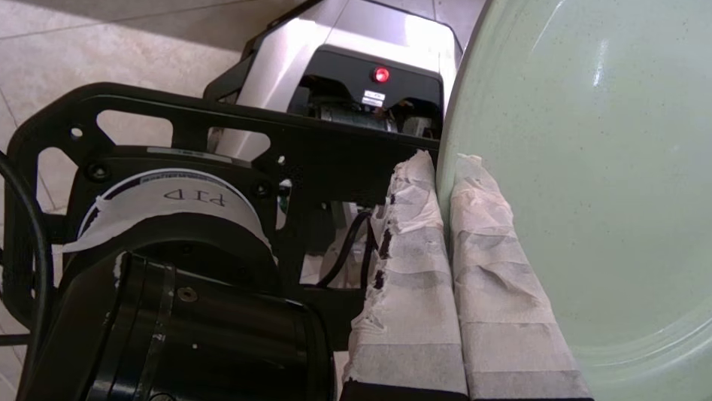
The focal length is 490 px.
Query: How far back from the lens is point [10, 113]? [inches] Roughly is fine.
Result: It's about 40 in away.
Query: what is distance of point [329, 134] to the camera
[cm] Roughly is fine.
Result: It's 29 cm away.
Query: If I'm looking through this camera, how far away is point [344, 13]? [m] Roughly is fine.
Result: 0.85 m from the camera.
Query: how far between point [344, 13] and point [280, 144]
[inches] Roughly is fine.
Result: 25 in or so.
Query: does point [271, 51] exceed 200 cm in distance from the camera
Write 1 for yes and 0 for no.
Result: 0
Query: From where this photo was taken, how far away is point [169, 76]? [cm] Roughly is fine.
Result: That's 104 cm.
